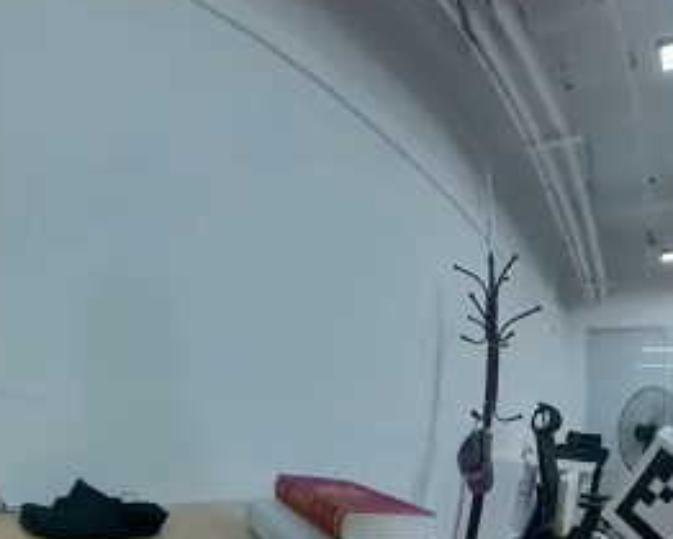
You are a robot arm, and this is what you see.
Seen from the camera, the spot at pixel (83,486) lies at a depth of 51.5 cm.
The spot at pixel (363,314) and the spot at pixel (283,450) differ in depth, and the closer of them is the spot at pixel (283,450).
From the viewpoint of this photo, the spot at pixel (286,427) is 97.0 cm away.
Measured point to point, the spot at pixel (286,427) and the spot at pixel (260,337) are 25.4 cm apart.
